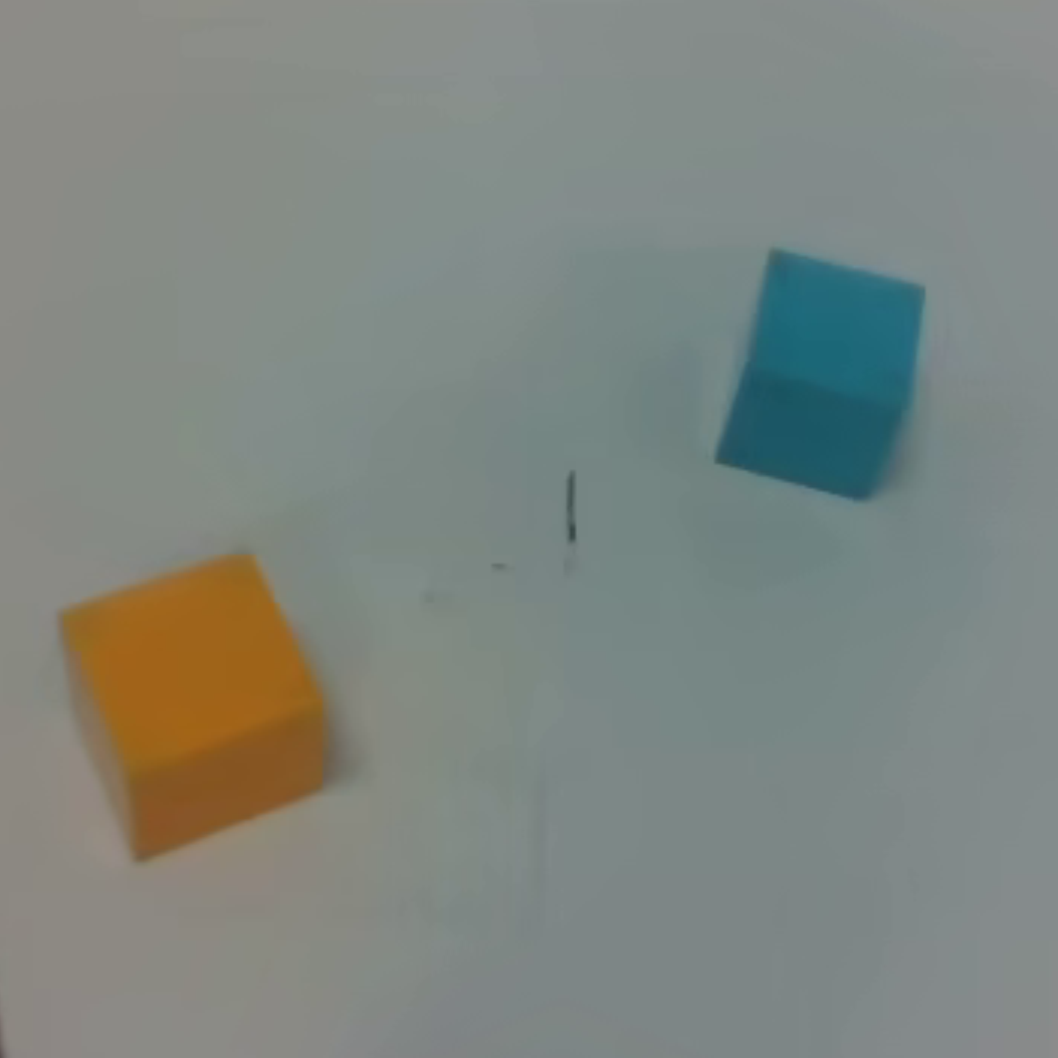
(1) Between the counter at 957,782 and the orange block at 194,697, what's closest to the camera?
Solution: the orange block
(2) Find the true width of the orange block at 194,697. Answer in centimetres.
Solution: approximately 4.3cm
